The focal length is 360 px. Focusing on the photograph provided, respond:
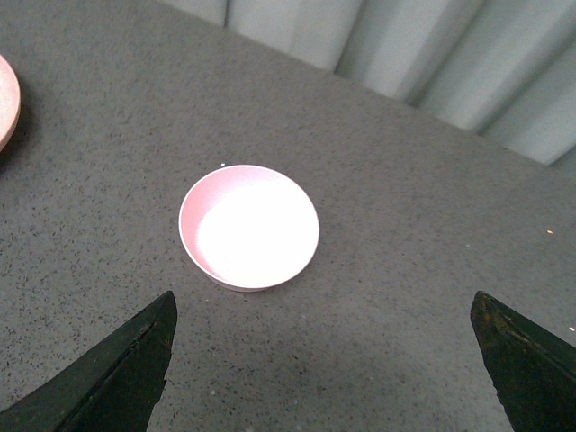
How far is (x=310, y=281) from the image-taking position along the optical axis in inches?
13.70

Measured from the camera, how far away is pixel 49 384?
66mm

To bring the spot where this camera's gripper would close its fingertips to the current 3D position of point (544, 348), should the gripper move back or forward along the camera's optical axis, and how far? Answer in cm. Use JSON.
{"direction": "back", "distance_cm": 2.5}

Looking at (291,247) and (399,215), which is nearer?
(291,247)

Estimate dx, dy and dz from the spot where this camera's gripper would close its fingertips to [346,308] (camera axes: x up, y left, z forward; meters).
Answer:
(-0.061, -0.048, 0.241)

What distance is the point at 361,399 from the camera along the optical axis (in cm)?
30.2

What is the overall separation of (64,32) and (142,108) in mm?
157

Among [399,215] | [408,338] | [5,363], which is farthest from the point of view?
[399,215]

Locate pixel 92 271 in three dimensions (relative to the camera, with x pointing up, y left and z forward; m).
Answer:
(-0.044, 0.168, 0.304)

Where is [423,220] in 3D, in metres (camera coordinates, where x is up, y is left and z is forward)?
(0.000, -0.158, 0.419)

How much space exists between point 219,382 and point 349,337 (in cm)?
12.2

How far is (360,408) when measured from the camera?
29.8 centimetres

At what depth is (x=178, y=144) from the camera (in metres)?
0.39

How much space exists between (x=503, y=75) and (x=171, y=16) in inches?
18.14

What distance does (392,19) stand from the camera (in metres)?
0.46

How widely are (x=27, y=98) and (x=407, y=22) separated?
0.45m

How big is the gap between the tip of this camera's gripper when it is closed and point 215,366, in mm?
223

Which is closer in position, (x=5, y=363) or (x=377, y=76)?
(x=5, y=363)

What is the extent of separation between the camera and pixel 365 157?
451mm

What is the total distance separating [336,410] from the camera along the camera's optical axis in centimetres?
29.3

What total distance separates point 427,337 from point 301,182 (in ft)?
0.68

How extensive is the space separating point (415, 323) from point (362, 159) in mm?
204

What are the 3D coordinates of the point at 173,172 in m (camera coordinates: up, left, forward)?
(0.050, 0.121, 0.375)

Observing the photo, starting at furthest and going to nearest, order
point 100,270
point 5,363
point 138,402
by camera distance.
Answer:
point 100,270 → point 5,363 → point 138,402

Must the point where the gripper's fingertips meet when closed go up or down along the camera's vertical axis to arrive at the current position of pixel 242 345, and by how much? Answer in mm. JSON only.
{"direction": "down", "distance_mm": 83}

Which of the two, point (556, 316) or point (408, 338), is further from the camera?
point (556, 316)

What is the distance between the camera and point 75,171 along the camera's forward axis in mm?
348
